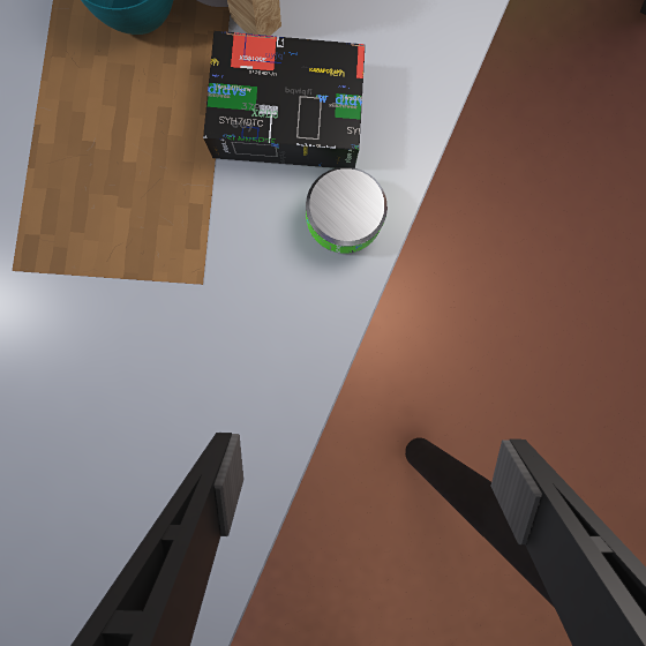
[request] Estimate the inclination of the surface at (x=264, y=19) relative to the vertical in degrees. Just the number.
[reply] 0
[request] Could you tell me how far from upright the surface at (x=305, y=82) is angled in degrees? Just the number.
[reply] 90
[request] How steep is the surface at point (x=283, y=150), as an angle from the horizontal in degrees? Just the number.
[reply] 90
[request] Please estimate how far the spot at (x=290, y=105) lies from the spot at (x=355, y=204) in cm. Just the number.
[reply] 12.2
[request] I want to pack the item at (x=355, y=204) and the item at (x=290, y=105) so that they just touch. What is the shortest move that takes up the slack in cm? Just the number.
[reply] 1.3
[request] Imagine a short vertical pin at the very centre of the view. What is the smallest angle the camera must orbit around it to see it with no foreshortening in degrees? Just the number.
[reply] 84
